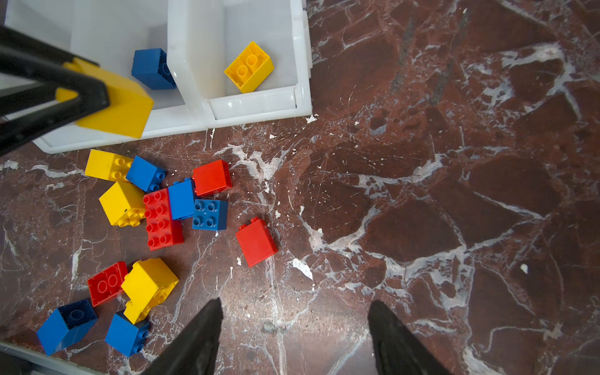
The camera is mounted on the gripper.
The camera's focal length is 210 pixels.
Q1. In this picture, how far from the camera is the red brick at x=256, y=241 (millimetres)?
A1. 227

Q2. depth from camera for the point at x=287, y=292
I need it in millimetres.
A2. 229

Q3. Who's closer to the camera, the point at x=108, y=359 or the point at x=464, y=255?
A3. point at x=464, y=255

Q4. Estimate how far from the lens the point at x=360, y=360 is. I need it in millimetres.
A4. 207

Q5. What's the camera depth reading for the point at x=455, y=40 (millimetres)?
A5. 227

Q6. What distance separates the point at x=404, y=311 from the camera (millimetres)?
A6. 205

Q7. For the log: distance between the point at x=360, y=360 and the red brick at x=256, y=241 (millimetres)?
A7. 149

